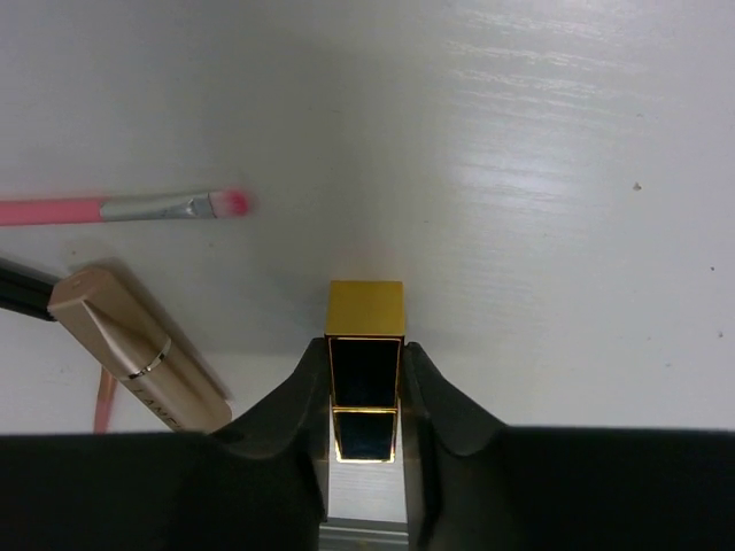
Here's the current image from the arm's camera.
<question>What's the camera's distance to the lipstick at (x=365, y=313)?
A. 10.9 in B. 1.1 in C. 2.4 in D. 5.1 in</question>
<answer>D</answer>
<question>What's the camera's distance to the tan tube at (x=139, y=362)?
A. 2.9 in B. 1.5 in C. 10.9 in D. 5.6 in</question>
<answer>D</answer>
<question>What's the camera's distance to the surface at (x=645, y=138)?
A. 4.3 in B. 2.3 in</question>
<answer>A</answer>
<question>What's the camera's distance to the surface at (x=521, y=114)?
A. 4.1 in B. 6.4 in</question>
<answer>A</answer>
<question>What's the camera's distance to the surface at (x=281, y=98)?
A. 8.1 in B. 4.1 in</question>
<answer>B</answer>
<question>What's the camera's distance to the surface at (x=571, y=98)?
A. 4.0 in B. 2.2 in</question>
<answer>A</answer>
